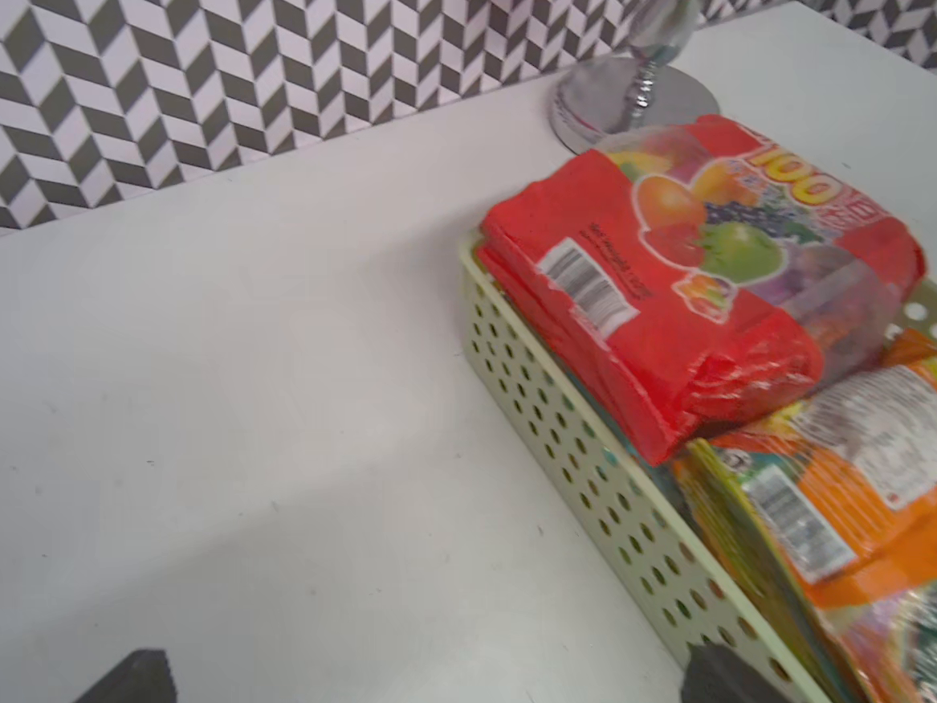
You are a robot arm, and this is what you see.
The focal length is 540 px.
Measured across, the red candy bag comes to 16.6 cm.
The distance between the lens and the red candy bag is 24.3 cm.
